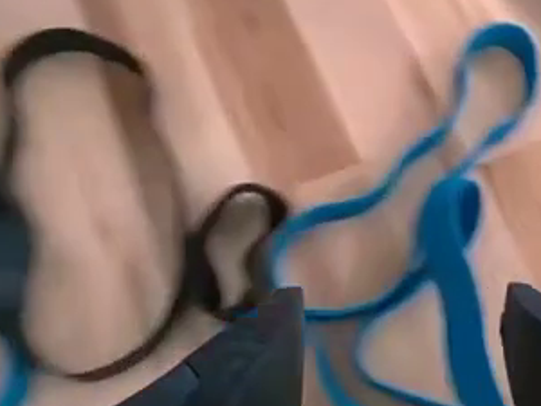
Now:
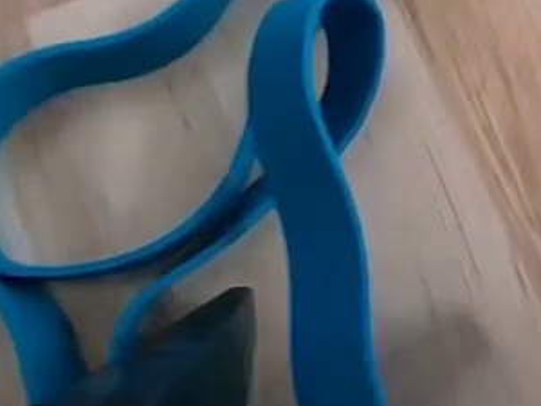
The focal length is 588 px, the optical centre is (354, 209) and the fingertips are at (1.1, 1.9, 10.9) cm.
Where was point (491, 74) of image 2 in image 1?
[536, 219]
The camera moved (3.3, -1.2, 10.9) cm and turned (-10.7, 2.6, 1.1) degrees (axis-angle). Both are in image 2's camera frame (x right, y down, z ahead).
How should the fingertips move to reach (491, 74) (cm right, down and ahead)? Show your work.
In image 1: (536, 219)
Lens distortion: small
With the camera's turn undone = (536, 219) rotated by (10.7, -2.6, -1.1) degrees = (509, 106)
Disparity in y = 106 - 74 = 32 px
Pixels from centre = 106 - 209 = -103 px
Depth = (focal length × move down - pixels from centre × move ahead) / disparity = (588 × (-1.2) - (-103) × 10.9) / 32 = (-705.6 - (-1122.7)) / 32 = 417.1 / 32 = 13.0 cm
Right of the camera = (x - centre x) × depth / focal length = (491 - 354) × 13.0 / 588 = 3.0 cm
Down from the camera = (y - centre y) × depth / focal length = (74 - 209) × 13.0 / 588 = -3.0 cm
From the fingertips = (right, down, depth) - fingertips = (3.0, -3.0, 13.0) - (1.1, 1.9, 10.9) = (1.9, -4.9, 2.1) cm
Between the fingers? no
